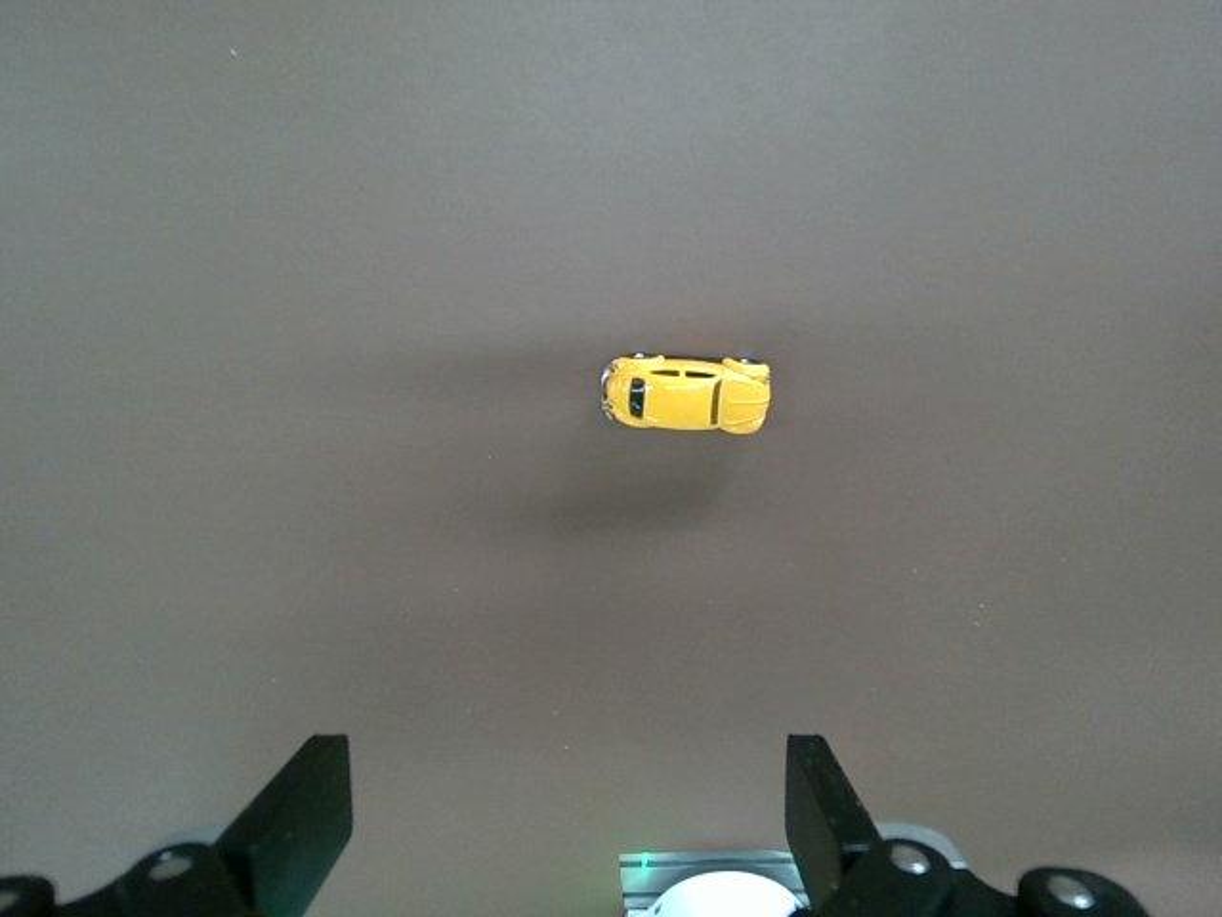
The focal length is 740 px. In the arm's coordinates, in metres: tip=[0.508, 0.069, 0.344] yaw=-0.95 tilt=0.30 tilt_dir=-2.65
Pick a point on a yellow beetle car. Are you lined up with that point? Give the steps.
Yellow beetle car: at (673, 392)
Going straight down, the gripper lands at: (620, 361)
Error right in the image: about 0.033 m
Error up in the image: about -0.014 m
Image right, in the arm's axes = (cos(yaw), sin(yaw)) = (cos(-0.95), sin(-0.95)) = (0.582, -0.813)
Image up, in the arm's axes = (-sin(yaw), cos(yaw)) = (0.813, 0.582)
Move = error right * image right + error up * image up = 0.033 * (0.582, -0.813) + (-0.014) * (0.813, 0.582) = (0.008, -0.035) m
Target = tip + move = (0.508, 0.069) + (0.008, -0.035) = (0.516, 0.034) m
Distance to move = sqrt(0.008^2 + (-0.035)^2) = 0.036 m
Lined up (within 0.02 m)? 0.036 >= 0.02, so no
